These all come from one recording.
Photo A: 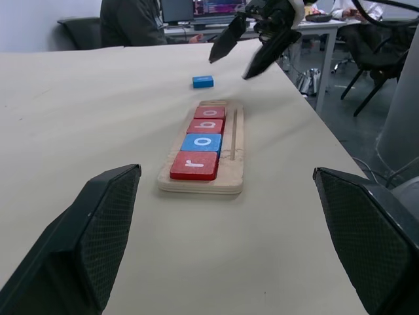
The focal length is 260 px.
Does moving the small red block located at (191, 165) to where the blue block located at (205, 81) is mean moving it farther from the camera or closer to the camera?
farther
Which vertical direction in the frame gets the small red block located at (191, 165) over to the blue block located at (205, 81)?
up
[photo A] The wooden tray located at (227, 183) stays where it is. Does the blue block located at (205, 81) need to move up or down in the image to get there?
down
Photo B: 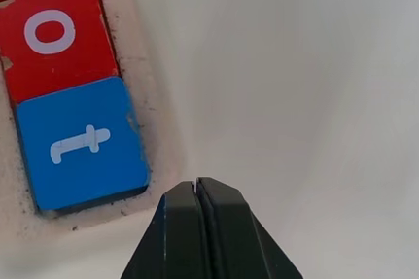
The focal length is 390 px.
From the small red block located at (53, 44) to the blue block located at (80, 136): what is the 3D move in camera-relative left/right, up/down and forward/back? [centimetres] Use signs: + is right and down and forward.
(0.9, 2.7, -0.6)
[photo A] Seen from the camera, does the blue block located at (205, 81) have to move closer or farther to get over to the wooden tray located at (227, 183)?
closer
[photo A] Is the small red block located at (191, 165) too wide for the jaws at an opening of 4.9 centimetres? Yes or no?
No.
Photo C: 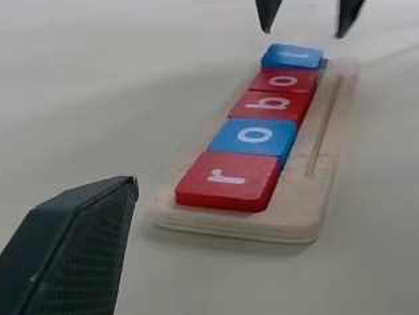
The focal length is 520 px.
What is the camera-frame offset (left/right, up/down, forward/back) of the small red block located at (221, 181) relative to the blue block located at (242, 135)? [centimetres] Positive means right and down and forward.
(-0.6, 1.8, -2.9)
